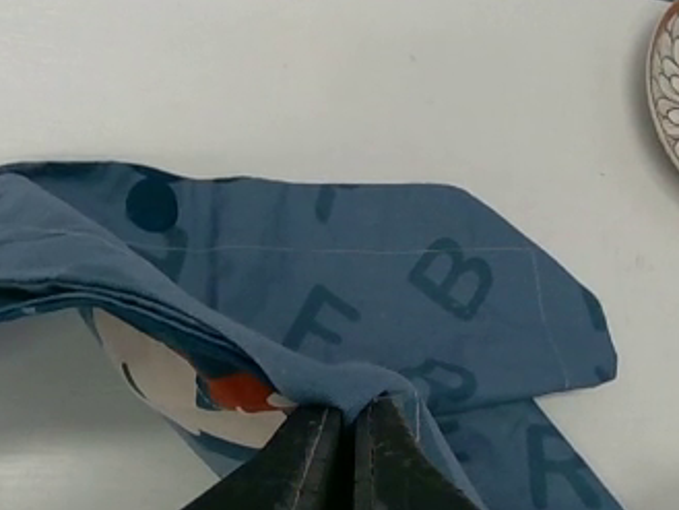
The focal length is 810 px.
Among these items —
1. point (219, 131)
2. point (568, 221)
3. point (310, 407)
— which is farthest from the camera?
point (568, 221)

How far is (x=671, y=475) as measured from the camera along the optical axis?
1.942 feet

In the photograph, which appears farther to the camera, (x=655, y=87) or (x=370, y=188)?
(x=655, y=87)

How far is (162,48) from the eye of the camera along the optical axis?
54.1 centimetres

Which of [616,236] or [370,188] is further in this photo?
[616,236]

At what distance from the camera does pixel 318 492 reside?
0.09m

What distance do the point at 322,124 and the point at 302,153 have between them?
27mm

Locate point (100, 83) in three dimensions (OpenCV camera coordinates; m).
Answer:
(-0.149, -0.107, 0.522)

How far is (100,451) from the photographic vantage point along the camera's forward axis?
1.552 feet

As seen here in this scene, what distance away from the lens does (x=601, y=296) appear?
0.61 metres

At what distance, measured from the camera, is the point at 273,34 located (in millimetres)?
570

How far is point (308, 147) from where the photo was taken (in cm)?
55.9

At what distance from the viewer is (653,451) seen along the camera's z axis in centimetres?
59.1

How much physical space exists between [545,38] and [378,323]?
0.28m

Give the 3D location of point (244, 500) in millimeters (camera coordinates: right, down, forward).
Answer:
(-11, 27, 89)

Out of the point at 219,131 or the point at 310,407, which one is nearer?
the point at 310,407

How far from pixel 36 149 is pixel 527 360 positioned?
13.75 inches

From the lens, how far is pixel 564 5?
2.181 feet

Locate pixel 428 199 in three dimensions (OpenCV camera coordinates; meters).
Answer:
(0.064, -0.039, 0.581)

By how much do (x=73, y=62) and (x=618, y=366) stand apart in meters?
0.44

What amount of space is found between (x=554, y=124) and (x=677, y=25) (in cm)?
15.2

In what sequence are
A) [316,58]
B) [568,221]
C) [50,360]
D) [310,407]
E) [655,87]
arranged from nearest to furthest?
[310,407] < [50,360] < [316,58] < [568,221] < [655,87]

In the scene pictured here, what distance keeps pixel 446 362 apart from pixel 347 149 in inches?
6.39
